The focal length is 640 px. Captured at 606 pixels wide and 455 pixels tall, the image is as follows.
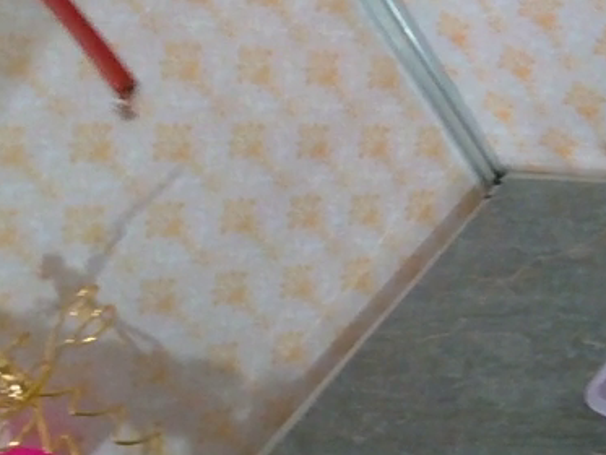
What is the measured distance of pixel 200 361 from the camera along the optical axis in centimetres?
81.8

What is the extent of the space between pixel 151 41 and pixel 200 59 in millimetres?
60

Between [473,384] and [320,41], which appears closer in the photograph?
[473,384]

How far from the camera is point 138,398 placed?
790 mm

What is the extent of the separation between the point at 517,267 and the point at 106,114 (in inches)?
19.98

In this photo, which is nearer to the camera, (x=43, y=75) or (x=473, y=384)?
(x=473, y=384)

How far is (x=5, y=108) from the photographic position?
27.10 inches

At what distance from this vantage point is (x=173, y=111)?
76.4cm

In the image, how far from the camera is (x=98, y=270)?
2.461ft

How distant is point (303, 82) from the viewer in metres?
0.83

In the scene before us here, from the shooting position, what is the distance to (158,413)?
80.4 centimetres

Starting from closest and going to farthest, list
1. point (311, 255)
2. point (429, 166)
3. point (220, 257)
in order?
point (220, 257), point (311, 255), point (429, 166)

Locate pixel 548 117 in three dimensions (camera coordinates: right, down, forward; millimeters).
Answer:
(309, -138, 798)

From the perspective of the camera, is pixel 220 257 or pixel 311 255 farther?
pixel 311 255

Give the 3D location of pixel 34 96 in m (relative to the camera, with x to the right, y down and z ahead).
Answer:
(-0.290, -0.141, 0.699)

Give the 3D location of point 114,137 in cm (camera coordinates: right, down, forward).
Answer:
(-21.6, -10.3, 73.9)

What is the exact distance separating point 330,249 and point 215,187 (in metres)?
0.19

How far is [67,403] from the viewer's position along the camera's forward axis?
0.74 m

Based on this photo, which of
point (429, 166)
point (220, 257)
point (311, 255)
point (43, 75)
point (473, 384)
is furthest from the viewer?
point (429, 166)

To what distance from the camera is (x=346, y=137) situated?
86.6 centimetres

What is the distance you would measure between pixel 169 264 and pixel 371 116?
13.29 inches

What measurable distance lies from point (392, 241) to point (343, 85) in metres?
0.23

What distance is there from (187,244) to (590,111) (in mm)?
505
